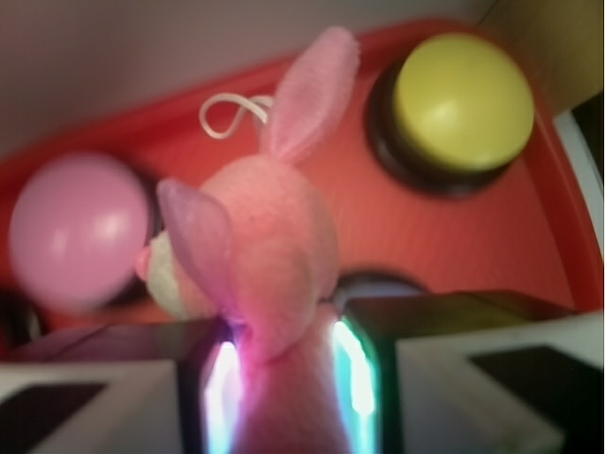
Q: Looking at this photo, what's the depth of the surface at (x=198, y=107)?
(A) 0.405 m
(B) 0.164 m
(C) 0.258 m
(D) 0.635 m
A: B
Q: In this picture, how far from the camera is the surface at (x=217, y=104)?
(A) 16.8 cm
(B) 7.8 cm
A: A
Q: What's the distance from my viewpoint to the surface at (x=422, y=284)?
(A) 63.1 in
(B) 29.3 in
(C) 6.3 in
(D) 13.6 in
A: C
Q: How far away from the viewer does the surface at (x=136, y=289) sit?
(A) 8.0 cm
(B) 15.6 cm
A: B
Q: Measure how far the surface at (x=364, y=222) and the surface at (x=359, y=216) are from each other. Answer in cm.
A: 0.4 cm
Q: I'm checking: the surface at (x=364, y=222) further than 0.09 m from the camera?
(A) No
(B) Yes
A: B
